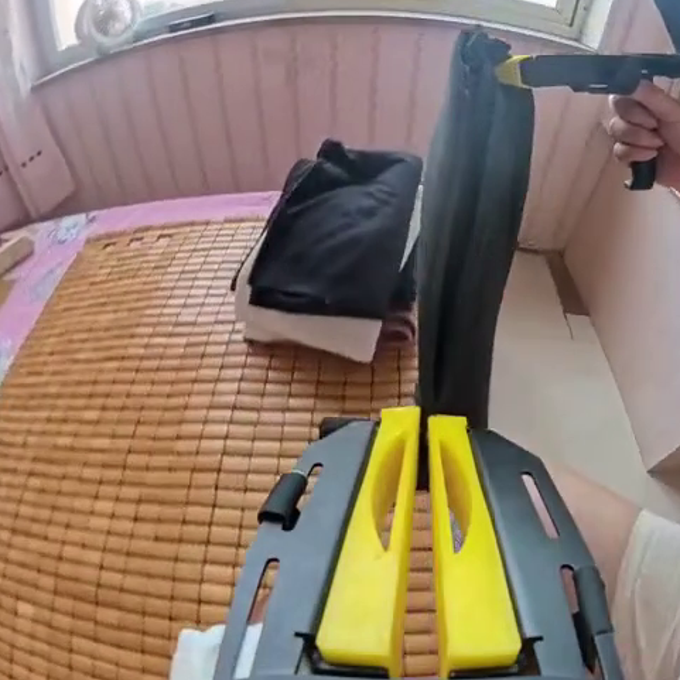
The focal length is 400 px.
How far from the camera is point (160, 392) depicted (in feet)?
2.235

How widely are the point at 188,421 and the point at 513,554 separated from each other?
2.111 ft

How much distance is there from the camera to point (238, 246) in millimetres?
976

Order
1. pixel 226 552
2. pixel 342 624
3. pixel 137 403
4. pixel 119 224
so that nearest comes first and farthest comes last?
pixel 342 624, pixel 226 552, pixel 137 403, pixel 119 224

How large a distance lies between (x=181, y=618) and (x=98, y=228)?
1131 millimetres

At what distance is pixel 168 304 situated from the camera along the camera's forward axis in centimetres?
84.5

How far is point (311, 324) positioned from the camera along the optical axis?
0.656 metres

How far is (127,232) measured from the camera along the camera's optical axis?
1081 millimetres

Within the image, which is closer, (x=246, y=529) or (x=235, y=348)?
(x=246, y=529)

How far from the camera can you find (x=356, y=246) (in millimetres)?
609

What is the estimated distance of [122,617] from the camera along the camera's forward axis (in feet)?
1.393

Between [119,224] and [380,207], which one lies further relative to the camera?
[119,224]

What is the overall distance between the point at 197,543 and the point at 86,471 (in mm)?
250

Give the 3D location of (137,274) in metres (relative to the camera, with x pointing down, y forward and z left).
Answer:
(-0.169, 0.935, 0.500)

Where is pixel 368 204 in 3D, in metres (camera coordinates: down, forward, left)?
(-0.217, 0.625, -0.039)

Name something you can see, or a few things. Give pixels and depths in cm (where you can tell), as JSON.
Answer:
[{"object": "bed", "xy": [101, 450], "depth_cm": 60.8}, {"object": "black short sleeve", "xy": [474, 238]}]

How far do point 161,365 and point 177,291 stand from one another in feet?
0.699

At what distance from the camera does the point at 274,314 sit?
678mm
